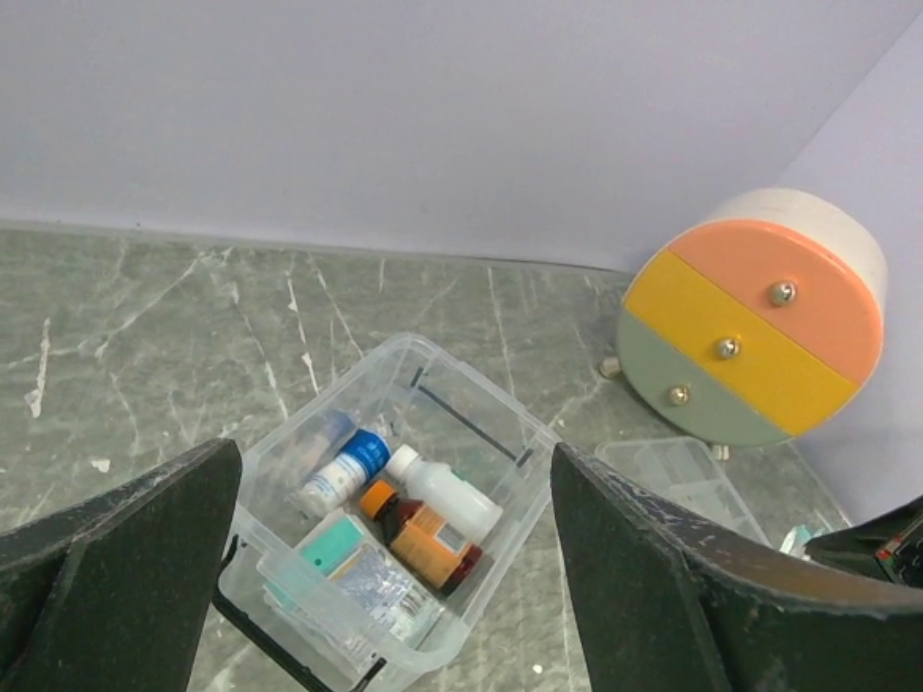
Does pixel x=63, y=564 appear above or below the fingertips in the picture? In the picture, pixel x=63, y=564 is below the fingertips.
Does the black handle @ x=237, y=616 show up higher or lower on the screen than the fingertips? The black handle @ x=237, y=616 is lower in the photo.
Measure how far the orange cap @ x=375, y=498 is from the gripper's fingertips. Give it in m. I estimate 0.340 meters.
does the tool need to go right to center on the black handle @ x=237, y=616 Nope.
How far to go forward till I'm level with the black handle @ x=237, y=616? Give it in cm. 4.3 centimeters in the pointing direction.
